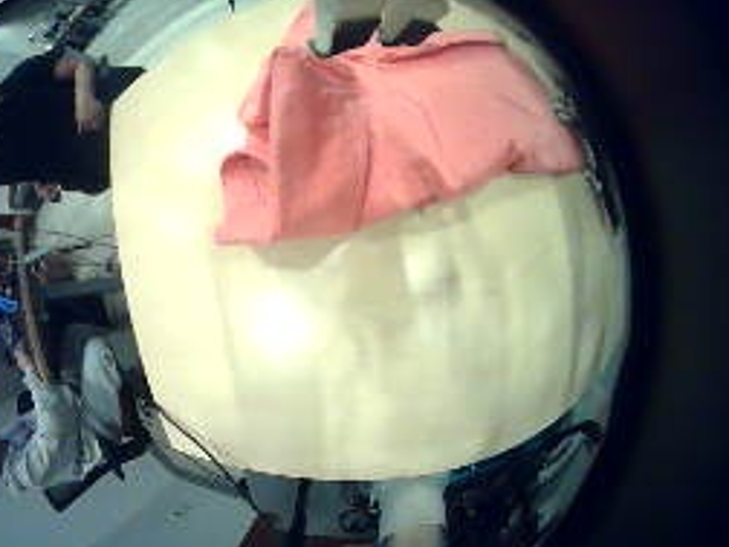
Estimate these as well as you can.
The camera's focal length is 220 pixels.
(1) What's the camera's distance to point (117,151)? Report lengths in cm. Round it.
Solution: Roughly 18 cm
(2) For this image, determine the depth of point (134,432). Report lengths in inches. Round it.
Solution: Roughly 17 in
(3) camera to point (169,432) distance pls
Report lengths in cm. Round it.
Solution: Roughly 21 cm
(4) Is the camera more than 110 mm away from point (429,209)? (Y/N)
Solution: Y
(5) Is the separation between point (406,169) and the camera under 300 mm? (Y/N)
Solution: Y
